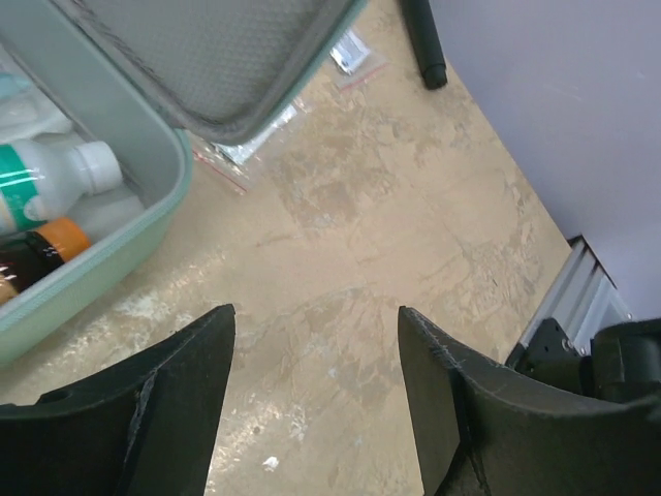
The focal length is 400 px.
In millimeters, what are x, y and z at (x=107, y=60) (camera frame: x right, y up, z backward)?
(-124, 103, -215)

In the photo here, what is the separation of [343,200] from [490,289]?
7.95 inches

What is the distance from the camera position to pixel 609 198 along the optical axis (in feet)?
1.825

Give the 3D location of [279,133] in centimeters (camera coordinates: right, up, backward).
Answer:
(-5.2, 10.6, -36.2)

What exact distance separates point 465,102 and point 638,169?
0.792ft

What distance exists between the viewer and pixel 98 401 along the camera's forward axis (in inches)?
2.66

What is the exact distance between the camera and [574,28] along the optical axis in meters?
0.495

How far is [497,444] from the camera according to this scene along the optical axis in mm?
62

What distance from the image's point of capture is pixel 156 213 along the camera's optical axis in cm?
18.7

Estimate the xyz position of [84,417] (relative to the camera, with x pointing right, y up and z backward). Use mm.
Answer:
(-37, -25, -59)

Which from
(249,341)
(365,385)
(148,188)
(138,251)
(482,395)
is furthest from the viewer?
(365,385)

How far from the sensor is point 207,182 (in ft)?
1.004

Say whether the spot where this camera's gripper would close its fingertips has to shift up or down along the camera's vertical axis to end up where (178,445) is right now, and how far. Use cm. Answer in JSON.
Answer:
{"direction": "down", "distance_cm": 2.2}

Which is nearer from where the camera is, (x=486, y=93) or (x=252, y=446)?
(x=252, y=446)

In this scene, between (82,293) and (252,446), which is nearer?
(82,293)

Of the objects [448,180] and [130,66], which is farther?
[448,180]

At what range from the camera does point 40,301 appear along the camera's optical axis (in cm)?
15.6

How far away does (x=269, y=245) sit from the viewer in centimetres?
31.7

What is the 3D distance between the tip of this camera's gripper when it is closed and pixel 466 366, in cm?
6.8

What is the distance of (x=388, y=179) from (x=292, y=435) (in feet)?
0.865

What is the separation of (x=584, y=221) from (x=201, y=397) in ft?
2.077

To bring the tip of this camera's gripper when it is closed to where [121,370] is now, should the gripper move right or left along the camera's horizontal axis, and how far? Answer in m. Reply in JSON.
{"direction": "left", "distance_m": 0.039}

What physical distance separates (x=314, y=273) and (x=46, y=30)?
0.230m

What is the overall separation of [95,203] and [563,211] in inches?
23.79

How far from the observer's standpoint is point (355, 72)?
1.496 ft

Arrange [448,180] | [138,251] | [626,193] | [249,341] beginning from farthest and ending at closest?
[626,193] → [448,180] → [249,341] → [138,251]

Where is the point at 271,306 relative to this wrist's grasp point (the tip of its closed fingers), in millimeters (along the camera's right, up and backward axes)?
(-41, -16, -152)
